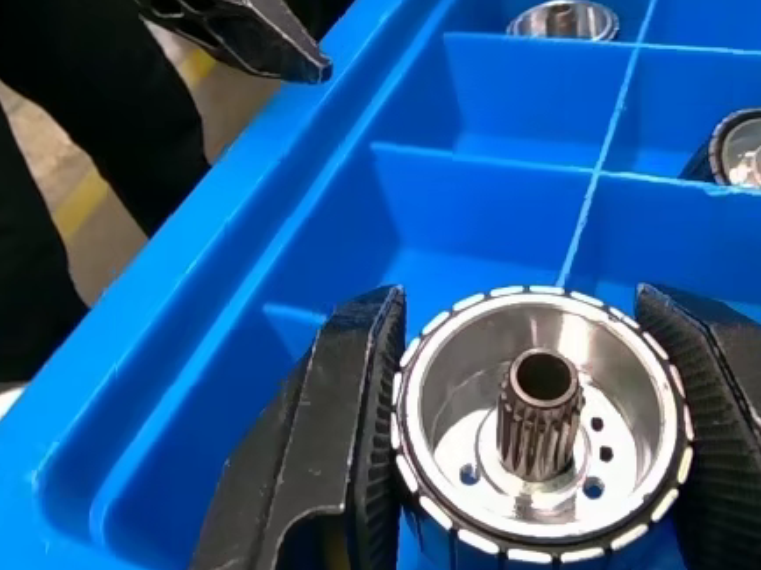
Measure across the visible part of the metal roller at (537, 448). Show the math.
Physical size ~ 3.3 cm
Edges: (393, 448), (691, 448)
Apparent size = 691 - 393 = 298 px
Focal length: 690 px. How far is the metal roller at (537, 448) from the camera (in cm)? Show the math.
Distance = focal length * physical size / apparent size = 690 * 3.3 / 298 = 7.6 cm
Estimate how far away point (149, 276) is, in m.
0.12
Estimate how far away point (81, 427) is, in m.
0.10
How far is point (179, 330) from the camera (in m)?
0.12
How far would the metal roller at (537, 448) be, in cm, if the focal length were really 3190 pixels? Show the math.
Distance = focal length * physical size / apparent size = 3190 * 3.3 / 298 = 35.3 cm
